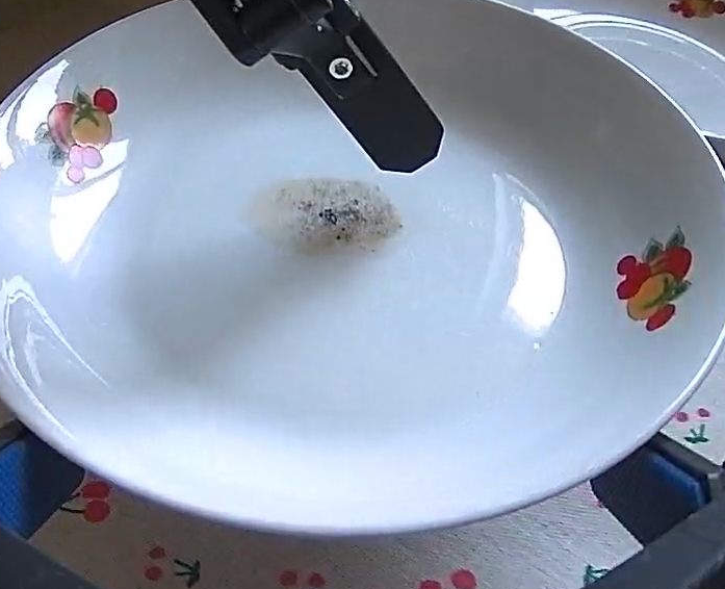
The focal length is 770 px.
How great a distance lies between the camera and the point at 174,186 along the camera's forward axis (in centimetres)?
17.4

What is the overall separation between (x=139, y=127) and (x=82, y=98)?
16 mm

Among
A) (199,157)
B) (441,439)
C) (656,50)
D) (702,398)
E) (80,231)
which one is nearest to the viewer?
(441,439)

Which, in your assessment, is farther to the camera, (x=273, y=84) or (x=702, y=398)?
(x=702, y=398)

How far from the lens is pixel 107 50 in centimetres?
17.1

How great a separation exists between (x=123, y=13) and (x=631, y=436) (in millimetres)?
1592

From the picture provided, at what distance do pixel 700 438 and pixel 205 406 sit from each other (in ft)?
0.469

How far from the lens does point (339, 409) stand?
144mm

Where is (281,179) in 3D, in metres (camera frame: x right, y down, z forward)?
(-0.019, -0.027, 0.181)

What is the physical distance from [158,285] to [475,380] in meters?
0.068

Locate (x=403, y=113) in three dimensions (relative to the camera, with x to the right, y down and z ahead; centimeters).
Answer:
(0.9, -3.8, 16.0)

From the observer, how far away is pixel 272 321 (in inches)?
6.20

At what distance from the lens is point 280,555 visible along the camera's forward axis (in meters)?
0.180

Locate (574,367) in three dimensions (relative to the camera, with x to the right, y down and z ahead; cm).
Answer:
(4.1, 1.4, 14.5)

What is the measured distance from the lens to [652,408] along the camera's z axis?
11.4 centimetres

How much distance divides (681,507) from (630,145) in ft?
0.329

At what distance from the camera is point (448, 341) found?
0.513 feet

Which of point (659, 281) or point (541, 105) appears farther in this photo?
point (541, 105)

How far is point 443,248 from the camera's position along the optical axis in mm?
172

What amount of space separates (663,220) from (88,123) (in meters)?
0.131

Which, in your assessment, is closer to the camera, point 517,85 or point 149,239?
point 149,239

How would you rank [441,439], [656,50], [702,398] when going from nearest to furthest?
[441,439]
[702,398]
[656,50]

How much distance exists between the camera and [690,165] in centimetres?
16.0
